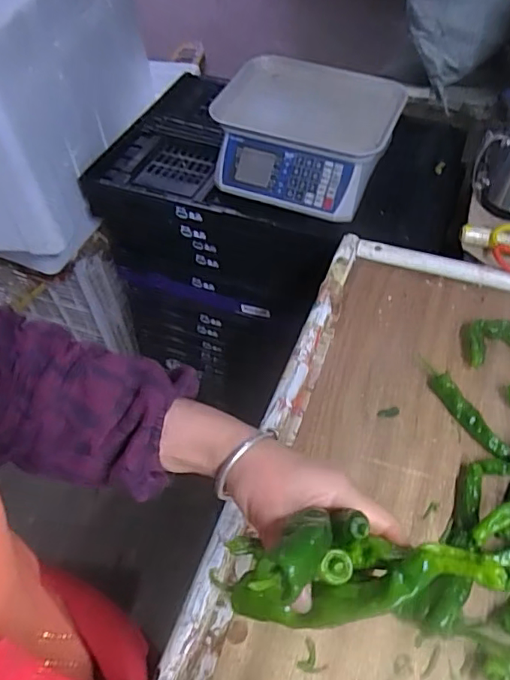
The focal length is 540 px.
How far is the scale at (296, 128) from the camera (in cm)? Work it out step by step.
Edges: (208, 107), (383, 154)
Actual size ≈ 30.5 cm
Size in the image = √((383 − 208)² + (154 − 107)²) = 181 px
Distance from the camera = focal length × actual size / size in the image = 540 × 30.5 / 181 = 91.0 cm
